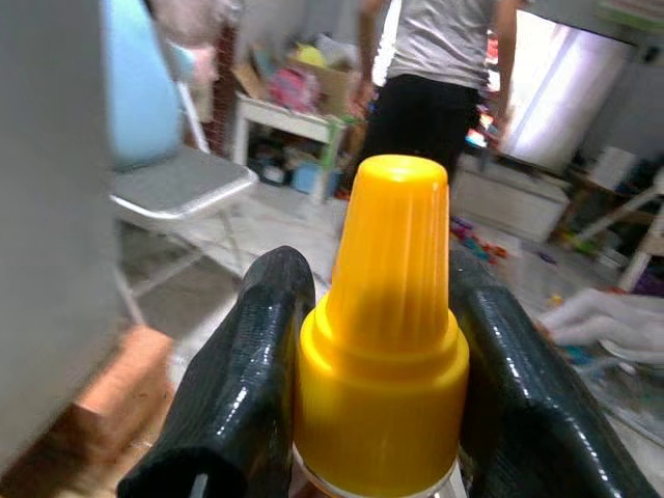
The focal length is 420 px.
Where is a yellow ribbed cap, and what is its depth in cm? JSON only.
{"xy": [387, 281], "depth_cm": 6.0}
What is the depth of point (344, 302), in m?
0.06
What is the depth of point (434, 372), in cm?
6.2
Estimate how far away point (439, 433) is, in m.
0.07
